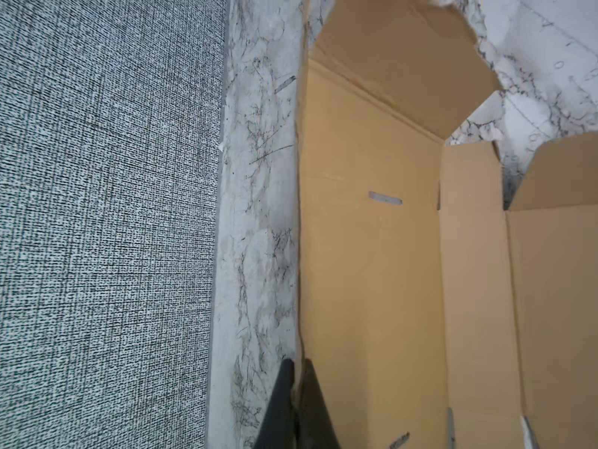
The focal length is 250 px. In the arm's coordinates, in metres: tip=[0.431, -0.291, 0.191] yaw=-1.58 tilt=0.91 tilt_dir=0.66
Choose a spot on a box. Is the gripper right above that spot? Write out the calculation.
Box: pixel (372, 272)
Going straight down, the gripper lands at: (342, 353)
Offset right in the picture ≈ 0.008 m
Offset up in the picture ≈ 0.038 m
Picture right, in the arm's axes = (cos(yaw), sin(yaw)) = (cos(-1.58), sin(-1.58)) = (-0.009, -1.000)
Picture up, in the arm's axes = (-sin(yaw), cos(yaw)) = (1.000, -0.009)
Move = offset right × picture right + offset up × picture up = 0.008 × (-0.009, -1.000) + 0.038 × (1.000, -0.009) = (0.038, -0.008) m
New position = tip + move = (0.431, -0.291) + (0.038, -0.008) = (0.469, -0.299) m
Distance to move = √(0.038² + (-0.008)²) = 0.039 m
Lined up (within 0.02 m)? 0.039 ≥ 0.02, so no
